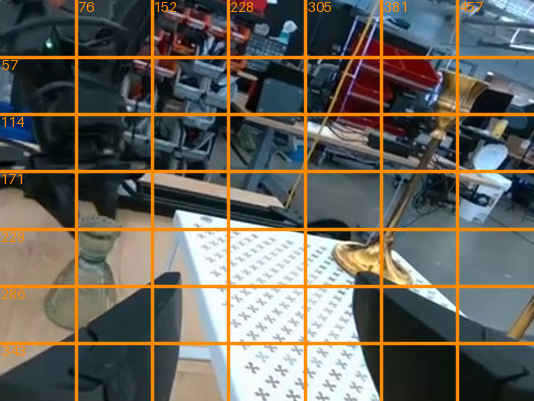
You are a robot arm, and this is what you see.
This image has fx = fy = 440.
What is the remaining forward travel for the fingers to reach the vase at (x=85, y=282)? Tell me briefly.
Roughly 277 mm.
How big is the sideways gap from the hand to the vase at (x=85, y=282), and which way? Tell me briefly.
About 143 mm to the left.
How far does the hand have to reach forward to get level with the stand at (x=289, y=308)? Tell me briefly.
140 mm or so.
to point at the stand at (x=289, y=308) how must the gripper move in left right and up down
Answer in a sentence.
Translate 30 mm to the right and 96 mm down.
